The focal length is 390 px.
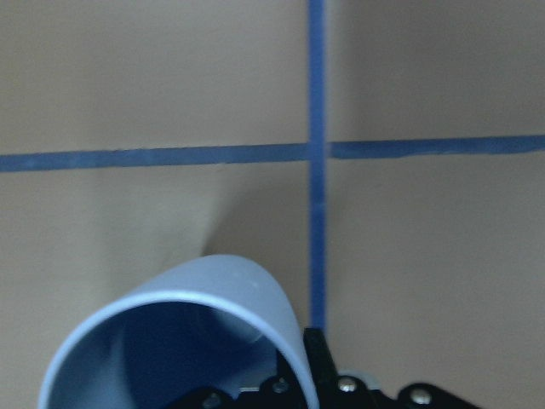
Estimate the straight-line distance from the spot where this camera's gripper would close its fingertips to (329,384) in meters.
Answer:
0.047

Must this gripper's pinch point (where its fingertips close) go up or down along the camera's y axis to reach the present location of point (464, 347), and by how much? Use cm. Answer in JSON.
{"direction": "down", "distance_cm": 2.8}

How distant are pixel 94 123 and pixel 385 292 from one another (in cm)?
19.6

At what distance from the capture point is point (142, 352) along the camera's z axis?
0.583 feet

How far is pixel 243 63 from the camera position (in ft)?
0.735

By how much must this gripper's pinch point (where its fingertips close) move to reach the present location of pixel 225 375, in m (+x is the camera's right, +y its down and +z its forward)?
(-0.038, 0.028, 0.039)

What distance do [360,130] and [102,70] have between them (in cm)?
15.1

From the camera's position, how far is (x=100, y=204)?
0.752ft

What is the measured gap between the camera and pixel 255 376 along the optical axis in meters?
0.198

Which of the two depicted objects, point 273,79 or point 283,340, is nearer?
point 283,340

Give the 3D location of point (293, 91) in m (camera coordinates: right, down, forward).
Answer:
(0.010, -0.064, 0.225)

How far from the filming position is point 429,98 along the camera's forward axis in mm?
226

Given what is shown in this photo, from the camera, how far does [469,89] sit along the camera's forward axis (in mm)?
226

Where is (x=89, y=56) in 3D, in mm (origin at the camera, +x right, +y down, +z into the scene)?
(-106, -84, 223)

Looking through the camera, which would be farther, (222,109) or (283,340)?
(222,109)

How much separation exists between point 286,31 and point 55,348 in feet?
0.758

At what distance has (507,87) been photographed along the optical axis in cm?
22.6

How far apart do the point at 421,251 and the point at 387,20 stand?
0.441 feet

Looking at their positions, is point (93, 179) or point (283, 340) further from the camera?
point (93, 179)

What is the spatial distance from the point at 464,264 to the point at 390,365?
0.246ft

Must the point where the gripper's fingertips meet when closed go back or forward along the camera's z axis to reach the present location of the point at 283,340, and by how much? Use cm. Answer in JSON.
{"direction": "back", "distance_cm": 3.4}

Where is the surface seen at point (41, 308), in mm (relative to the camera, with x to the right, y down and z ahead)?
(-140, 63, 234)

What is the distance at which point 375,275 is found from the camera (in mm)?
234

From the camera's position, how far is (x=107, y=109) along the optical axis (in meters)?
0.225

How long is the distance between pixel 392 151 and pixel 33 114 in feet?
0.680
